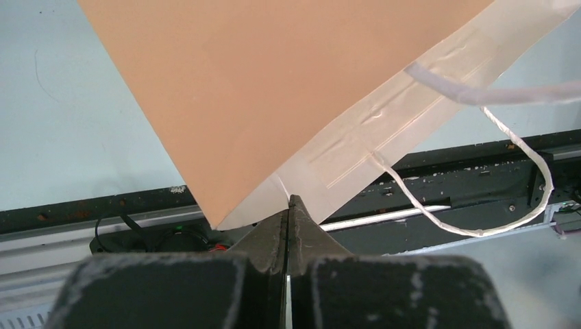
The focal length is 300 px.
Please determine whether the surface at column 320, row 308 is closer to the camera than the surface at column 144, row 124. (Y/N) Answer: Y
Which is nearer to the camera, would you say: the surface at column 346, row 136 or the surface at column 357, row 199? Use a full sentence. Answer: Depth-wise, of the surface at column 346, row 136 and the surface at column 357, row 199, the nearer is the surface at column 346, row 136.
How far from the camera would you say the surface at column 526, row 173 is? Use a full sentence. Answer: Relative to the camera, the surface at column 526, row 173 sits at a depth of 44.0 centimeters.
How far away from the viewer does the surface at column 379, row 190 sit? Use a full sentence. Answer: The distance from the camera to the surface at column 379, row 190 is 39.9 centimeters.
